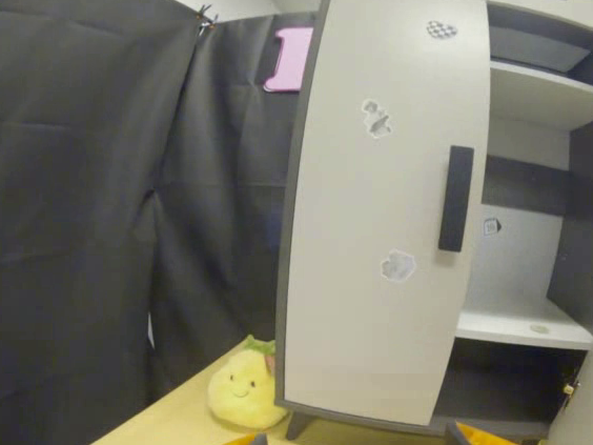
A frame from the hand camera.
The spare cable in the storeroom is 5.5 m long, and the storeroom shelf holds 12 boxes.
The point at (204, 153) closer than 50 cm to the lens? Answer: No.
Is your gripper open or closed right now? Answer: My gripper is open, with its two tips apart.
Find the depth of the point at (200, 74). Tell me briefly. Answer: Around 111.9 cm.
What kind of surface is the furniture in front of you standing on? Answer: It is standing on a light, yellowish wood-like surface.
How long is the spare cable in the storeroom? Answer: The spare cable is 5.5 m long.
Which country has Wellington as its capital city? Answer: New Zealand
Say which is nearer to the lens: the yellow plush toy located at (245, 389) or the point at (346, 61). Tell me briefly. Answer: It looks like the point at (346, 61) is nearer.
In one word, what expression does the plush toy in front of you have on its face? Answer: Smiling
